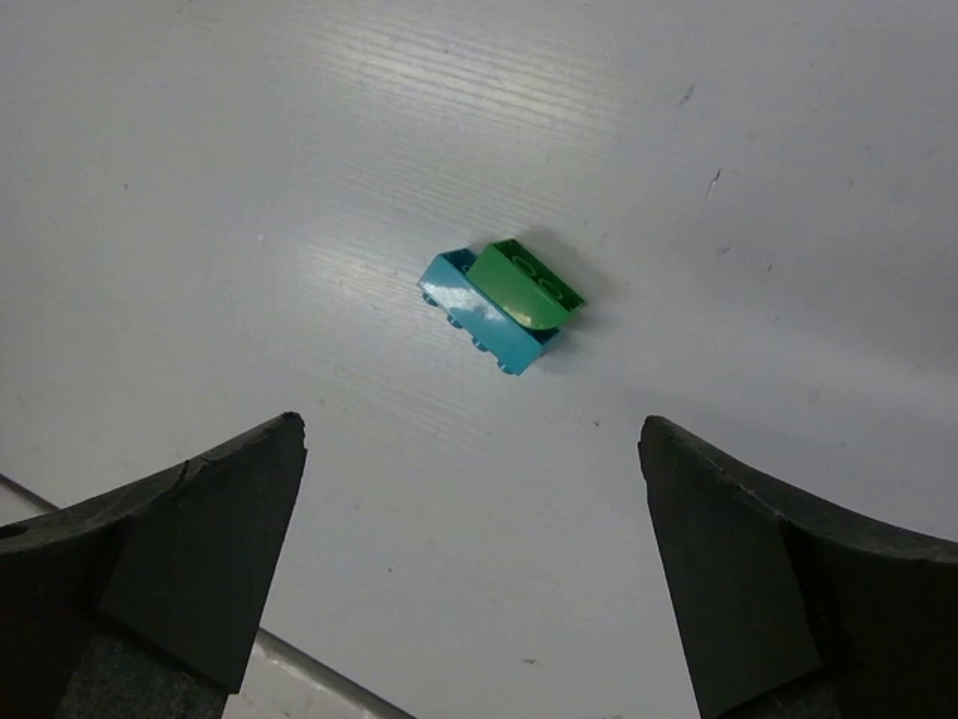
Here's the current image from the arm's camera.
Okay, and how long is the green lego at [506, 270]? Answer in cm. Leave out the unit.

4.6

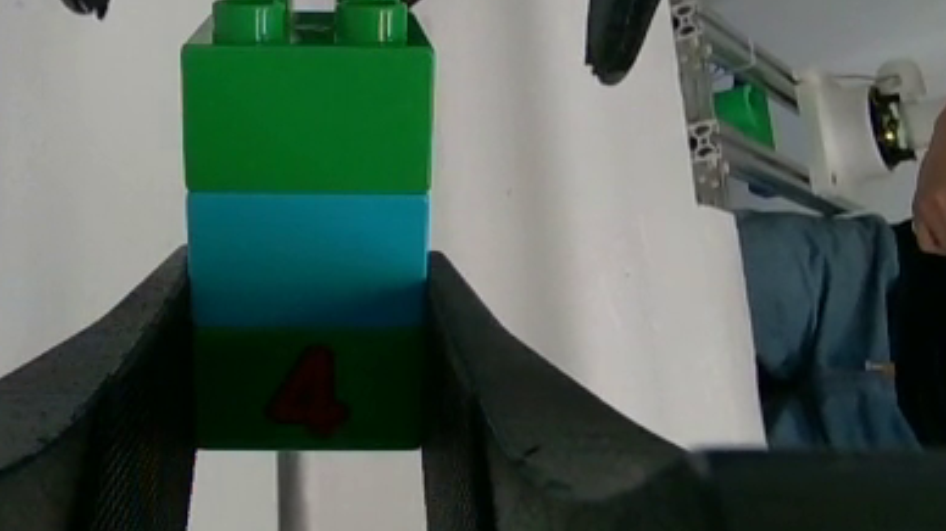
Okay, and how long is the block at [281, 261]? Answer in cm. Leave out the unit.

3.1

